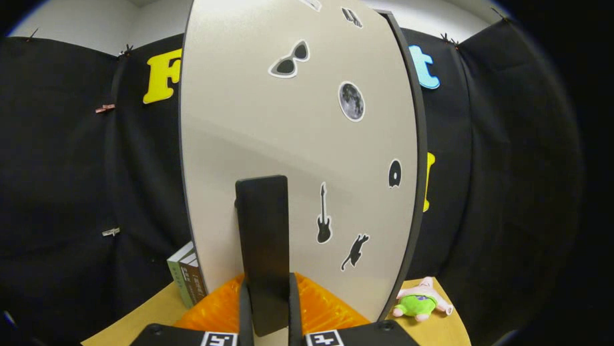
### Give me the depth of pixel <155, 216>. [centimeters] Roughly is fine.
~81 centimeters

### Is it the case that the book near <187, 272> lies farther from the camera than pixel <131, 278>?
no

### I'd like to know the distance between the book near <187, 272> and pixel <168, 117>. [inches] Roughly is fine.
~30 inches

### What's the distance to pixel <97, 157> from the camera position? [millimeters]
~691 millimeters

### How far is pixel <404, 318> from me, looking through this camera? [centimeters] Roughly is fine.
~55 centimeters

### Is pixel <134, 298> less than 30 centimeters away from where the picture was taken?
no

